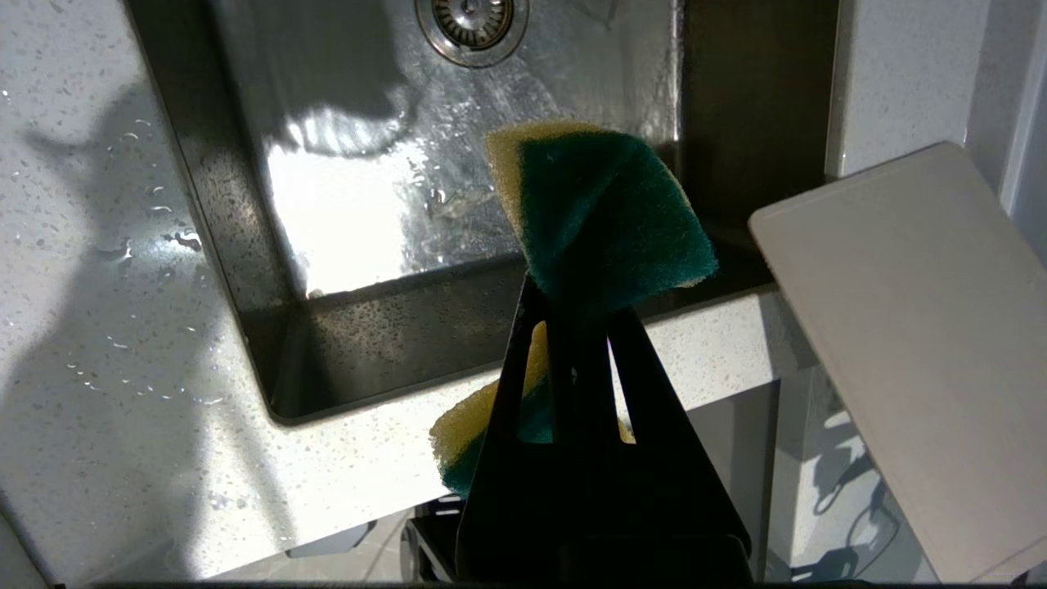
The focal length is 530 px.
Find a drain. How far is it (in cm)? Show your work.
Position in the image: (470, 27)
Edge pixels: (424, 33), (523, 33)
Size in the image = 523 - 424 = 99 px
True size ≈ 10.1 cm
Distance = focal length · true size / size in the image = 530 · 10.1 / 99 = 54.1 cm
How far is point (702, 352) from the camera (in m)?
0.481
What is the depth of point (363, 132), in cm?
52.4
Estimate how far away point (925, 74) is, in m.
0.455
